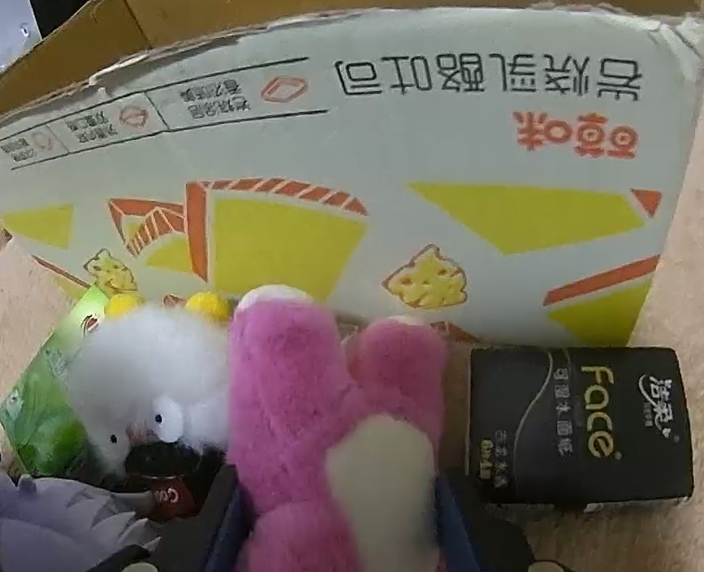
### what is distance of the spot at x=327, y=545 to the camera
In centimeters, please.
9 centimeters

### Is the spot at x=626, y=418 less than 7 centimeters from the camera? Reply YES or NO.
NO

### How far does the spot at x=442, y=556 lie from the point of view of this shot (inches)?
4 inches

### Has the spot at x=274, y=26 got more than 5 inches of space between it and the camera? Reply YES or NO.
NO

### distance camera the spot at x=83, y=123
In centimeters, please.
12 centimeters

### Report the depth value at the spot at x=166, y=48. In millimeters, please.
93 millimeters

